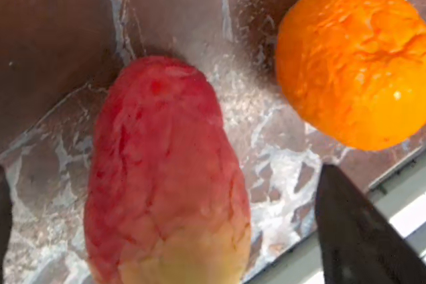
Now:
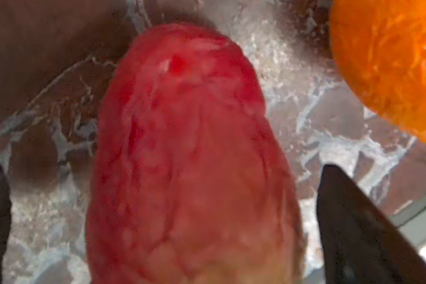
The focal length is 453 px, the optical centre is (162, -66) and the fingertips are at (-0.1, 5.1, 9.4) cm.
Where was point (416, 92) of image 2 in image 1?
[332, 102]
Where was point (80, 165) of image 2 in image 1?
[77, 174]
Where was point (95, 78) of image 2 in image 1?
[90, 102]
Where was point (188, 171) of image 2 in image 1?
[163, 164]
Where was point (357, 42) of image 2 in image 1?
[291, 66]
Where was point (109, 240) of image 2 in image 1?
[103, 217]
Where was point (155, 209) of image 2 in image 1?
[138, 190]
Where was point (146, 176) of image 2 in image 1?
[132, 167]
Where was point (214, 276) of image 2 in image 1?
[181, 237]
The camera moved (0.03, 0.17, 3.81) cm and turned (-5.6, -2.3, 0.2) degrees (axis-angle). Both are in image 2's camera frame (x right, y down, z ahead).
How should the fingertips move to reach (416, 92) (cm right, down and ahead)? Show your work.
In image 1: (332, 102)
Lens distortion: small
Corrected for the turn = (332, 102) rotated by (5.6, 2.3, -0.2) degrees = (348, 55)
Parallax in x = 348 - 416 = -68 px
Pixels from centre = 348 - 162 = 186 px
Depth = (focal length * move right - pixels from centre * move ahead) / parallax = (453 * 0.03 - 186 * 3.81) / (-68) = (13.59 - 708.66) / (-68) = -695.07 / (-68) = 10.2 cm
Right of the camera: about 5.7 cm
Down from the camera: about 3.3 cm
From the fingertips = (right, down, depth) - fingertips = (5.7, 3.3, 10.2) - (-0.1, 5.1, 9.4) = (5.8, -1.8, 0.8) cm
Between the fingers? no
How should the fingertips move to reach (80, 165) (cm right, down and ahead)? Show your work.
In image 1: (77, 174)
Lens distortion: small
Corrected for the turn = (77, 174) rotated by (5.6, 2.3, -0.2) degrees = (100, 119)
Parallax in y = 119 - 165 = -46 px
Pixels from centre = 119 - (-66) = 185 px
Depth = (focal length * move down - pixels from centre * move ahead) / parallax = (453 * 0.17 - 185 * 3.81) / (-46) = (77.01 - 704.85) / (-46) = -627.84 / (-46) = 13.6 cm
Right of the camera: about -2.5 cm
Down from the camera: about 6.5 cm
From the fingertips = (right, down, depth) - fingertips = (-2.5, 6.5, 13.6) - (-0.1, 5.1, 9.4) = (-2.4, 1.4, 4.2) cm
Between the fingers? no
